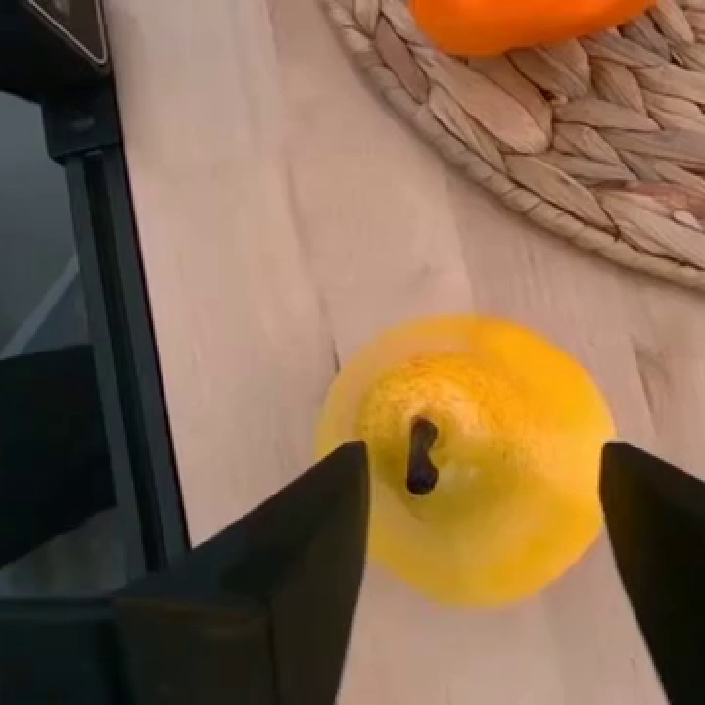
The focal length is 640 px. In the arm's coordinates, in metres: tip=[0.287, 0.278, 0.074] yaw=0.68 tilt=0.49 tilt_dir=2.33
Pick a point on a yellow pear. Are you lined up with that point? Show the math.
Yellow pear: at (467, 400)
Where the gripper would land: (496, 461)
Error right in the image ≈ -0.005 m
Error up in the image ≈ 0.011 m
Image right, in the arm's axes = (cos(yaw), sin(yaw)) = (cos(0.68), sin(0.68)) = (0.778, 0.629)
Image up, in the arm's axes = (-sin(yaw), cos(yaw)) = (-0.629, 0.778)
Move = error right · image right + error up · image up = -0.005 · (0.778, 0.629) + 0.011 · (-0.629, 0.778) = (-0.011, 0.005) m
New position = tip + move = (0.287, 0.278) + (-0.011, 0.005) = (0.276, 0.283) m
Length of the move = √((-0.011)² + 0.005²) = 0.012 m
Lined up (within 0.02 m)? 0.012 < 0.02, so yes
